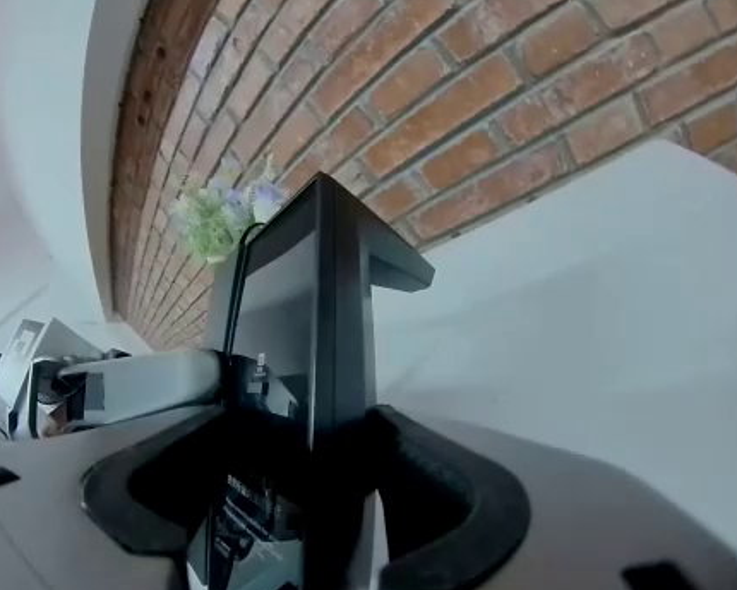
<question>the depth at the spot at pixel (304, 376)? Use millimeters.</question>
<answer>About 93 mm</answer>
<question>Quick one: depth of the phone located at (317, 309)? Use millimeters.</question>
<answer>About 97 mm</answer>
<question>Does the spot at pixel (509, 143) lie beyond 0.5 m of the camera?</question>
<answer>No</answer>
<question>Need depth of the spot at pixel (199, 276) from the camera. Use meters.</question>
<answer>About 0.74 m</answer>
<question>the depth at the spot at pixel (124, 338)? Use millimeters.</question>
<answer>About 1815 mm</answer>
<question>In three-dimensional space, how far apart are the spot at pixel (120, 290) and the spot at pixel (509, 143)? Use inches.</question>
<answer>About 83 in</answer>
